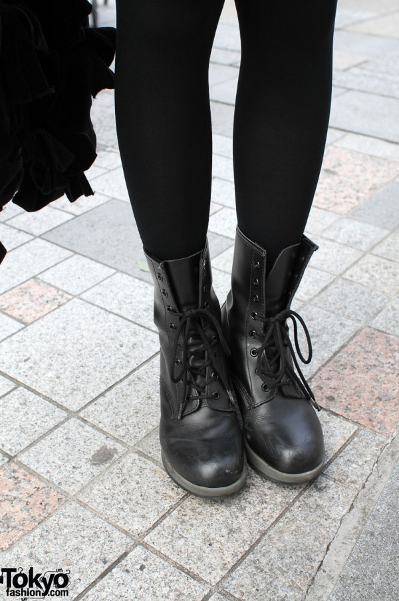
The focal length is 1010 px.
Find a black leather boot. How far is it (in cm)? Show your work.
Position in the image: (271, 363)
Opposite edges: (237, 227), (287, 480)
Apparent size = sqrt((287 - 237)**2 + (480 - 227)**2) = 258 px
Physical size ~ 29.5 cm
Depth = focal length * physical size / apparent size = 1010 * 29.5 / 258 = 115.5 cm
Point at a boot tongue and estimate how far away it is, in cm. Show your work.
Position in the image: (280, 281)
Opposite edges: (268, 317), (294, 244)
Apparent size = sqrt((294 - 268)**2 + (317 - 244)**2) = 77 px
Physical size ~ 8.7 cm
Depth = focal length * physical size / apparent size = 1010 * 8.7 / 77 = 114.1 cm
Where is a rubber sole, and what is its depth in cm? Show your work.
Position in the image: (205, 489)
Opposite edges: (169, 476), (240, 490)
Apparent size = sqrt((240 - 169)**2 + (490 - 476)**2) = 72 px
Physical size ~ 8.0 cm
Depth = focal length * physical size / apparent size = 1010 * 8.0 / 72 = 112.2 cm
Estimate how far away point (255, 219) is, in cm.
113.0
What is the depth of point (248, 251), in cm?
114.6
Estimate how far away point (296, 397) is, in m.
1.170
